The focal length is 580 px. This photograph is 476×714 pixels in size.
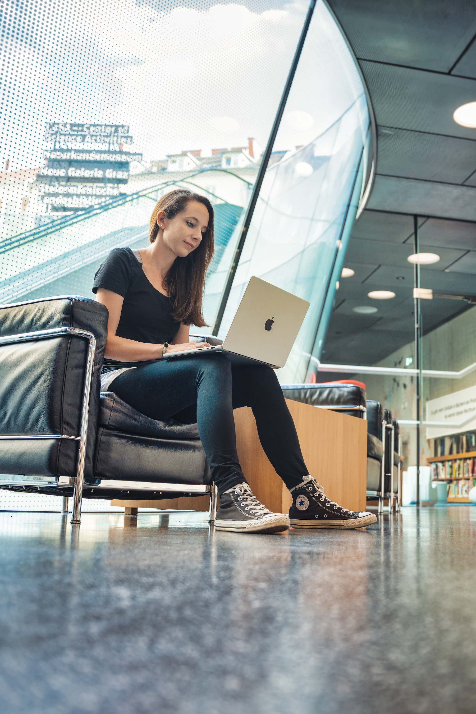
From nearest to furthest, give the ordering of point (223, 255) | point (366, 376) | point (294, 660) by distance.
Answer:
point (294, 660) → point (223, 255) → point (366, 376)

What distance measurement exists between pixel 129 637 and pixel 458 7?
4.98m

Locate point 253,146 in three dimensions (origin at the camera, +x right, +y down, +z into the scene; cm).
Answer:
(12, -161, 443)

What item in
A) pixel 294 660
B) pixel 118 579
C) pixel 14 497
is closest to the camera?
pixel 294 660

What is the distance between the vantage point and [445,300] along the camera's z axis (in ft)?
26.8

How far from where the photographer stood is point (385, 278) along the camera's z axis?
8156 mm

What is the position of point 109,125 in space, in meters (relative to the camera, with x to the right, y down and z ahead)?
(-0.75, -1.35, 3.38)

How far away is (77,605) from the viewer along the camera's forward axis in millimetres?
520

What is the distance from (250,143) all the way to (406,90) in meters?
1.78

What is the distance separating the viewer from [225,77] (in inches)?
161

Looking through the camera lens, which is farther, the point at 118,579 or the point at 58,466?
the point at 58,466

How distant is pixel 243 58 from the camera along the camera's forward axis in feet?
13.8

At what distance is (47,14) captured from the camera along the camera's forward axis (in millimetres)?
2961

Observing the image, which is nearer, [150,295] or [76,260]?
[150,295]

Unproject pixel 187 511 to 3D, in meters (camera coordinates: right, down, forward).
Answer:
(-0.29, 0.90, 3.36)

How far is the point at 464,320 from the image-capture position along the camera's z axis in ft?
26.5

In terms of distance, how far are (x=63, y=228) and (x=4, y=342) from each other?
147 cm

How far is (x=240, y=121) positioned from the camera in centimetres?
426

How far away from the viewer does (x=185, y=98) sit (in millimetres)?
3789

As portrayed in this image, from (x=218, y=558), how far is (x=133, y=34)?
11.2ft

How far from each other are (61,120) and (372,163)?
13.6ft

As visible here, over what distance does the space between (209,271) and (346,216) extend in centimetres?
269

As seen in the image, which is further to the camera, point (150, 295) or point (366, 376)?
point (366, 376)
